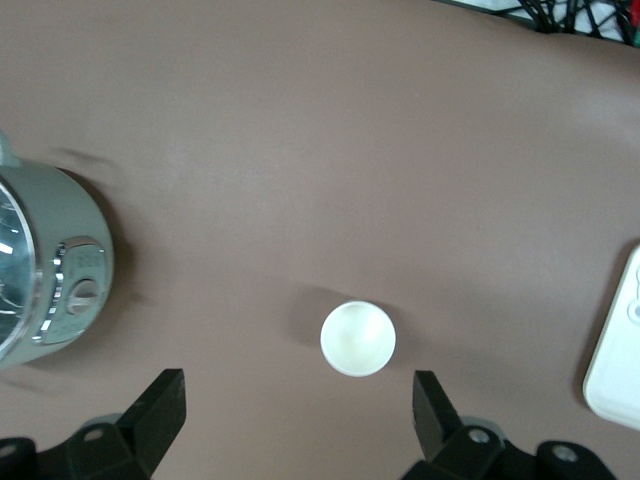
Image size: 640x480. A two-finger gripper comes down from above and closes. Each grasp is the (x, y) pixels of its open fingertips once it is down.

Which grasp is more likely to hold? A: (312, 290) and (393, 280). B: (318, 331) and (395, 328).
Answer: B

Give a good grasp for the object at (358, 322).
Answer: [[317, 331], [396, 325]]

